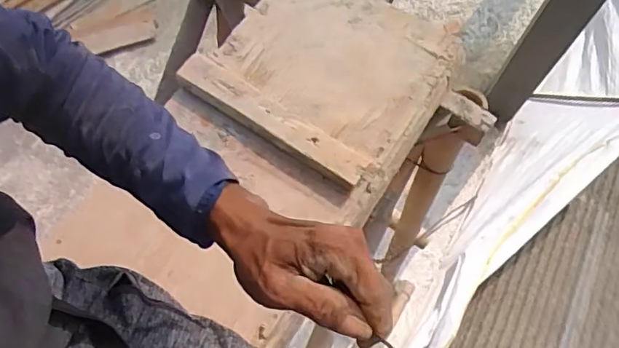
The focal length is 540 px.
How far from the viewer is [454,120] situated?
87.8 cm

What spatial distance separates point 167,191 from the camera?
39.8 centimetres

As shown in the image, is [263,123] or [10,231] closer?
[10,231]

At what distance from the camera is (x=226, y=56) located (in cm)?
83.5

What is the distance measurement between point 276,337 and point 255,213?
0.318m

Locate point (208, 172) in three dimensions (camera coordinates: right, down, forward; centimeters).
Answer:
(-7.4, -0.1, 39.4)

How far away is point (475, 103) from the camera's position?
0.882 meters

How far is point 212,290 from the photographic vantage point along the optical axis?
0.675 meters

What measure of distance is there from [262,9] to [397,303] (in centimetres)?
164.2

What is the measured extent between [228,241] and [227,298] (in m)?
0.315

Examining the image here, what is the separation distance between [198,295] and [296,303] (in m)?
0.372

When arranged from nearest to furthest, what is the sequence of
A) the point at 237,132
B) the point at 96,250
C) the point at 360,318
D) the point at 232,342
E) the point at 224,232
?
the point at 360,318 → the point at 224,232 → the point at 232,342 → the point at 96,250 → the point at 237,132

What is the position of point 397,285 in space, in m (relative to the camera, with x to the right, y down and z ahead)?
(0.373, 0.472, 2.289)

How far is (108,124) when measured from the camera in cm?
40.8

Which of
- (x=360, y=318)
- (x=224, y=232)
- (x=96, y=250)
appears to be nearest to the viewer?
(x=360, y=318)

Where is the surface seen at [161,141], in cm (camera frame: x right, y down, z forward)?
(-11.2, -2.5, 40.8)

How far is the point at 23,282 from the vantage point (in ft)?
1.410

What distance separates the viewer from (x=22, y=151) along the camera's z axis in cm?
69.3

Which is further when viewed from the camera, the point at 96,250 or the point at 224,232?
the point at 96,250

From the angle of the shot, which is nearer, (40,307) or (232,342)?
(40,307)

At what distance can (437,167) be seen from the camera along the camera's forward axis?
42.91 inches

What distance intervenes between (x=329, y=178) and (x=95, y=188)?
30.9 centimetres

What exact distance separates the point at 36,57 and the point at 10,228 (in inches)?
6.67
